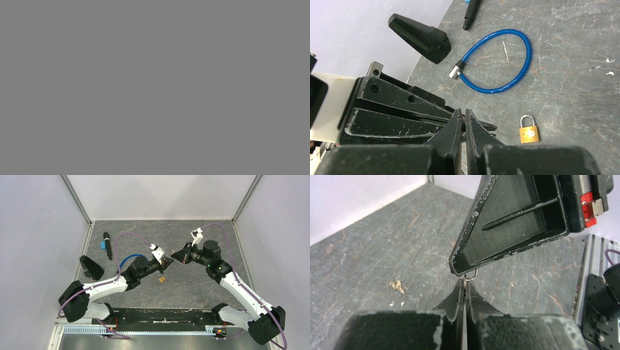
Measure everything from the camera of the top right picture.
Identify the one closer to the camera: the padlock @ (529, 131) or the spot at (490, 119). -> The padlock @ (529, 131)
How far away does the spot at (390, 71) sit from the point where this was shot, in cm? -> 78.3 cm
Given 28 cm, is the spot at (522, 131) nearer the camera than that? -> No
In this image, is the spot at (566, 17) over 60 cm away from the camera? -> No
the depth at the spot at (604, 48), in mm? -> 327 mm
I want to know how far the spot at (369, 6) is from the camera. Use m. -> 0.636 m
